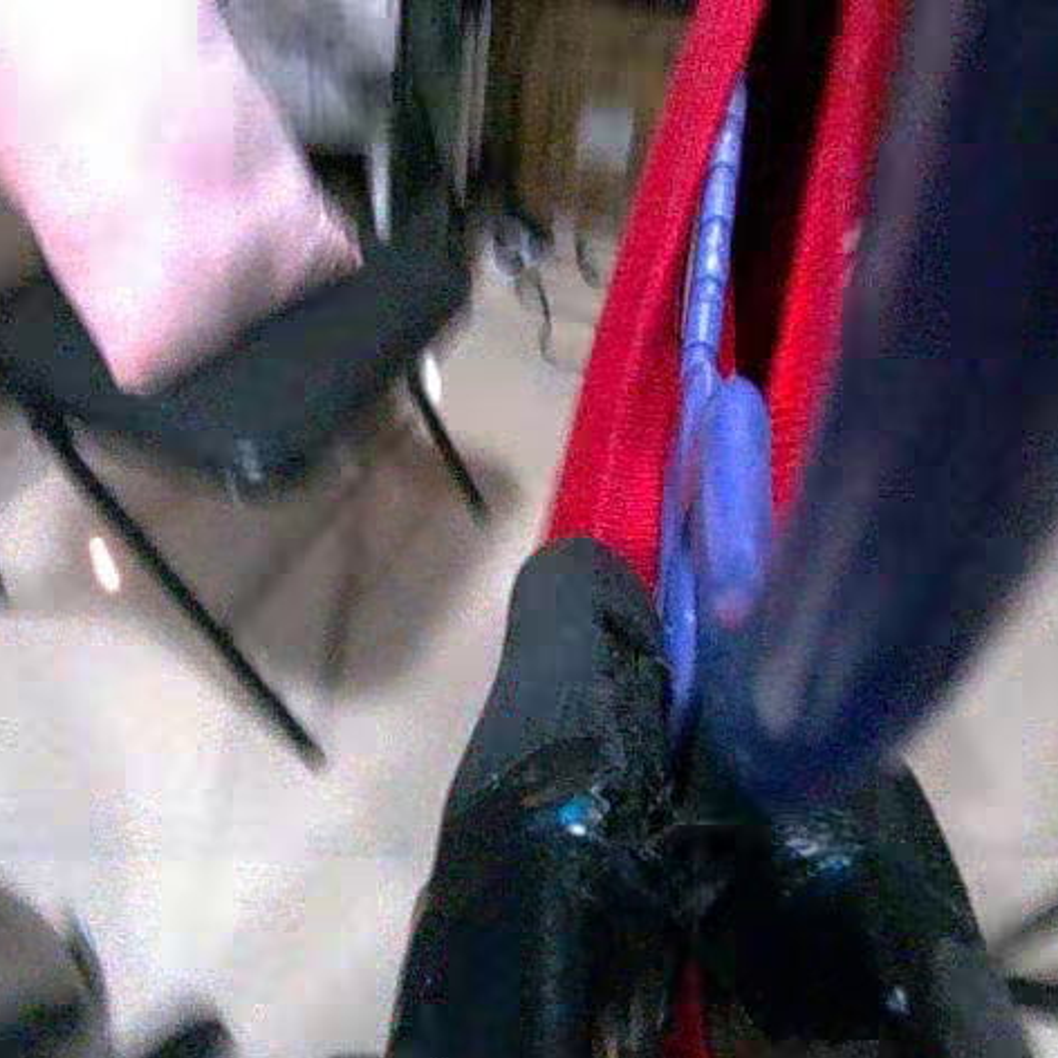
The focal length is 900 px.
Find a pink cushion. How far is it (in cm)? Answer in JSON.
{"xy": [122, 122], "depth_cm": 66.6}
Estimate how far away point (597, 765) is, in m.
0.062
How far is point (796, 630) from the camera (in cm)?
6.8
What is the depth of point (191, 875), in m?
0.840
